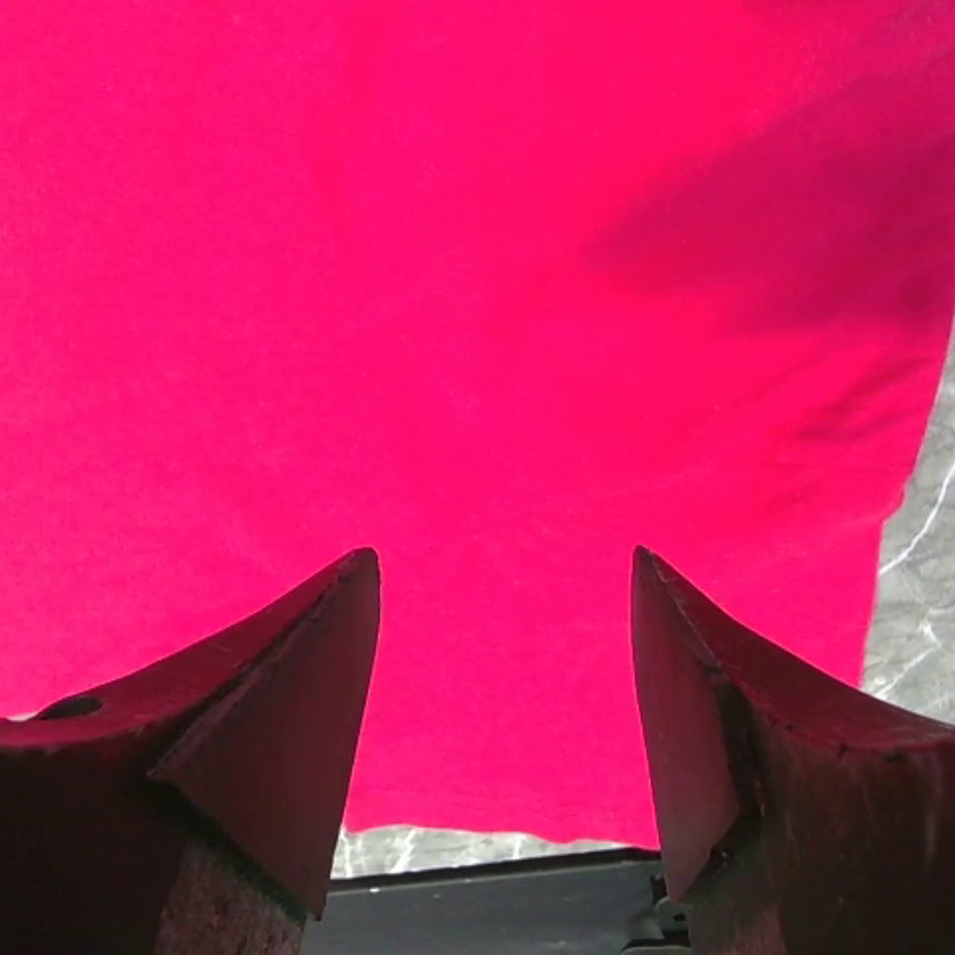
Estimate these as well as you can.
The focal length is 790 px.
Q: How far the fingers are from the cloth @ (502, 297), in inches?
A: ~3.1 inches
